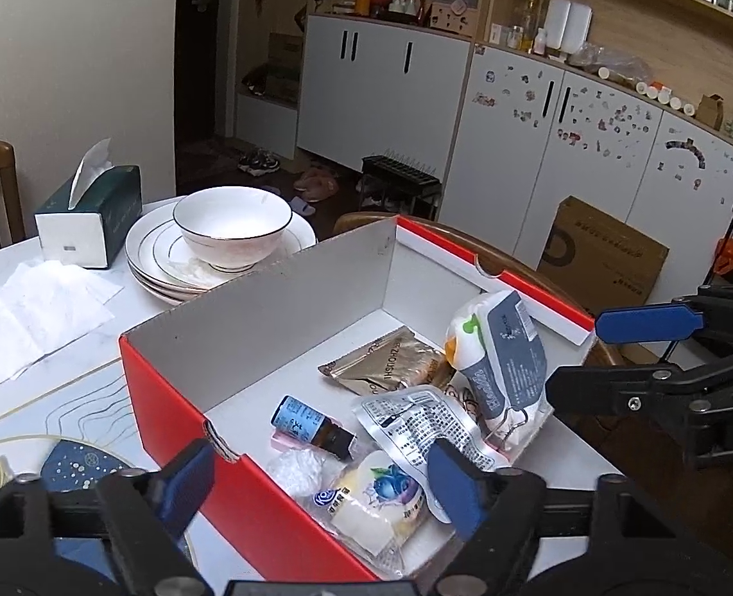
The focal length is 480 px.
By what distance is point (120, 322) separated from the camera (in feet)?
1.397

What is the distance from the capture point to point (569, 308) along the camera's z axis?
1.204 ft

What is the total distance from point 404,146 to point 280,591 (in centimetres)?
229.5

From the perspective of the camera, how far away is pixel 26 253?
0.491 meters

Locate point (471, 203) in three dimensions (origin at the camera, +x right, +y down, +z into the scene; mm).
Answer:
(469, -422, 2082)

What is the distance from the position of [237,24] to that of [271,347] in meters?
2.992

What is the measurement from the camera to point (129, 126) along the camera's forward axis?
1.158m

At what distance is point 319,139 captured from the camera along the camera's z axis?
2567mm

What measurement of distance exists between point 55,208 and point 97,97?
0.815 metres

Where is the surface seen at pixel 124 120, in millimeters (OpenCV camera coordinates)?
(-649, -501, 1137)

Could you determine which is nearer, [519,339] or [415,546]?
[415,546]

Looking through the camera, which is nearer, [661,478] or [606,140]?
[661,478]

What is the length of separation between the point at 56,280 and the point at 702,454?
56.0cm

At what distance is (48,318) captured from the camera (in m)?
0.404

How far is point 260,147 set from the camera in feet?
9.659

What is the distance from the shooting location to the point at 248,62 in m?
2.776

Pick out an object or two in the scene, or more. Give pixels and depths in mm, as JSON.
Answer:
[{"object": "dark green tissue box", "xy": [96, 213], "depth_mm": 451}]

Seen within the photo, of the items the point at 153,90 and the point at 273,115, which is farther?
the point at 273,115
